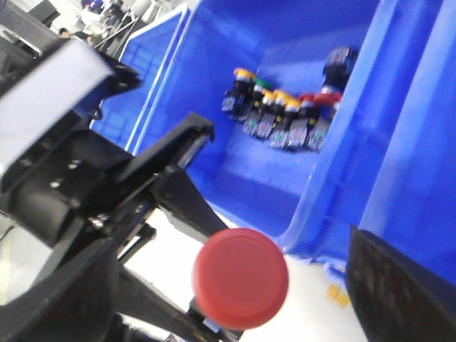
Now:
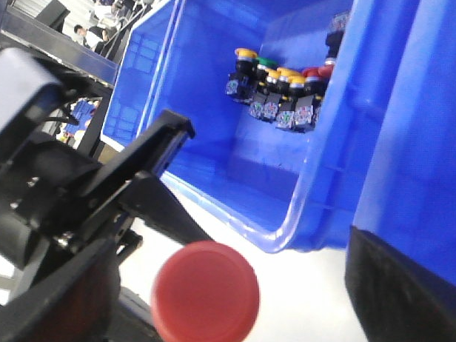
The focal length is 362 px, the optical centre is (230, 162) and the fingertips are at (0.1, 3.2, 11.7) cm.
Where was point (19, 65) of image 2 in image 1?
[86, 55]
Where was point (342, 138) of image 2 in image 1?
[345, 157]
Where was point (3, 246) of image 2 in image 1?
[34, 222]
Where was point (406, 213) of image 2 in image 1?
[404, 224]
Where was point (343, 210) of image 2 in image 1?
[341, 222]
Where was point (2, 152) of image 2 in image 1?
[54, 134]
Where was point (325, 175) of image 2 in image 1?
[328, 189]
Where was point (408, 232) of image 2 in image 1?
[405, 241]
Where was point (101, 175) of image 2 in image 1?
[133, 166]
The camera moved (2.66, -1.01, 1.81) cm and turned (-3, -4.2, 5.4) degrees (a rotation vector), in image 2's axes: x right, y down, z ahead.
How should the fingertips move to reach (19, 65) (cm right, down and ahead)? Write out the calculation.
In image 1: (86, 55)
Lens distortion: small
Without the rotation = (86, 55) rotated by (3, 4.2, -5.4) degrees = (104, 50)
Parallax in x = 104 - 19 = 85 px
Pixels from centre = 104 - 230 = -126 px
Depth = (focal length * move right - pixels from centre * move ahead) / parallax = (362 * 2.66 - (-126) * 1.81) / 85 = (962.92 - (-228.06)) / 85 = 1190.98 / 85 = 14.0 cm
Right of the camera = (x - centre x) * depth / focal length = (19 - 230) * 14.0 / 362 = -8.2 cm
Down from the camera = (y - centre y) * depth / focal length = (65 - 162) * 14.0 / 362 = -3.8 cm
Offset = (right, down, depth) - fingertips = (-8.2, -3.8, 14.0) - (0.1, 3.2, 11.7) = (-8.3, -7.0, 2.3) cm
Between the fingers? no
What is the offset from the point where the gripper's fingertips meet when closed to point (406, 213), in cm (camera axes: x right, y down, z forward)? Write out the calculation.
In image 1: (404, 224)
Lens distortion: small
Without the rotation = (404, 224) rotated by (3, 4.2, -5.4) degrees = (441, 188)
Parallax in x = 441 - 406 = 35 px
Pixels from centre = 441 - 230 = 211 px
Depth = (focal length * move right - pixels from centre * move ahead) / parallax = (362 * 2.66 - 211 * 1.81) / 35 = (962.92 - 381.91) / 35 = 581.01 / 35 = 16.6 cm
Right of the camera = (x - centre x) * depth / focal length = (406 - 230) * 16.6 / 362 = 8.1 cm
Down from the camera = (y - centre y) * depth / focal length = (213 - 162) * 16.6 / 362 = 2.3 cm
Offset = (right, down, depth) - fingertips = (8.1, 2.3, 16.6) - (0.1, 3.2, 11.7) = (8.0, -0.9, 4.9) cm
Between the fingers? no
